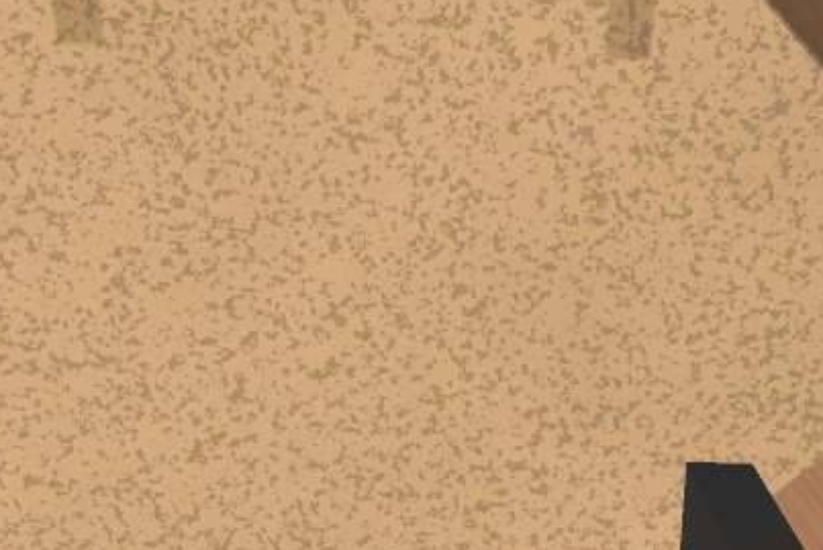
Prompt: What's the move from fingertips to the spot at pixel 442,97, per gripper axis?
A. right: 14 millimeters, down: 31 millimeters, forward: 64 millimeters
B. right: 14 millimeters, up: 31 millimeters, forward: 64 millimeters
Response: B. right: 14 millimeters, up: 31 millimeters, forward: 64 millimeters

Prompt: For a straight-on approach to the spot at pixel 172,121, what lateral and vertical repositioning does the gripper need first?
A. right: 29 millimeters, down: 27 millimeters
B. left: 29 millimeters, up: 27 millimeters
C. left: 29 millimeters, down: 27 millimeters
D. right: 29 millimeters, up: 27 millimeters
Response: B. left: 29 millimeters, up: 27 millimeters

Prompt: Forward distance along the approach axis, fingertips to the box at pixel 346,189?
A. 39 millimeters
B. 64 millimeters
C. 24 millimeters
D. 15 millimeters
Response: B. 64 millimeters

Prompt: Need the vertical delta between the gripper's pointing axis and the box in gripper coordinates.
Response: up: 16 millimeters

